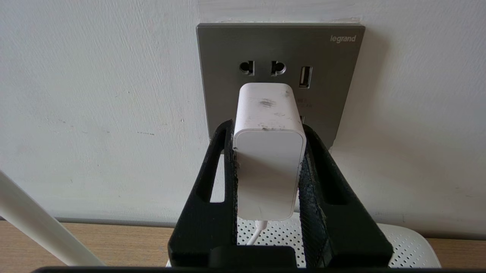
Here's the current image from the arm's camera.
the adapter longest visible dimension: 7 centimeters
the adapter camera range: 10 centimeters
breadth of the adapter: 3 centimeters
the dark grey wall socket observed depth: 13 centimeters
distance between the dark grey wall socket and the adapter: 6 centimeters
